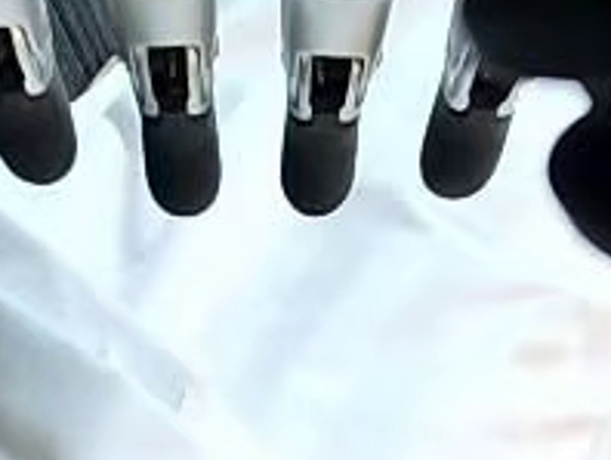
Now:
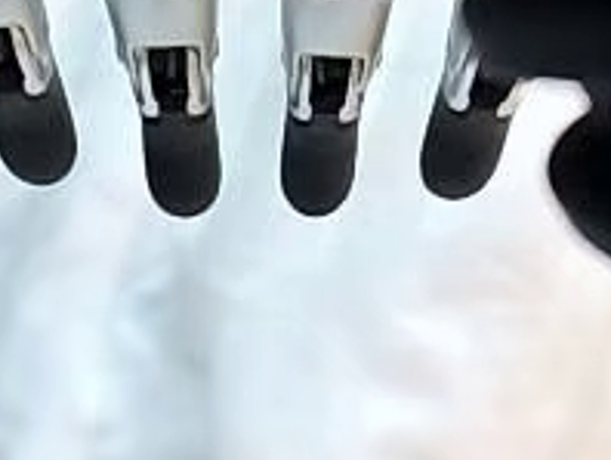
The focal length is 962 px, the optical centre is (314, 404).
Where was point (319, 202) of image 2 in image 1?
on the gripper
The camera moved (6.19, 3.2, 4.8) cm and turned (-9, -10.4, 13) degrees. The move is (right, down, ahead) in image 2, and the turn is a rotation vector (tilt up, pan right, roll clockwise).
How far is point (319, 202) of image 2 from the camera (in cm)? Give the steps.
Match in image 1: it moves with the camera, so can't triangulate
Depth ≈ 18.6 cm
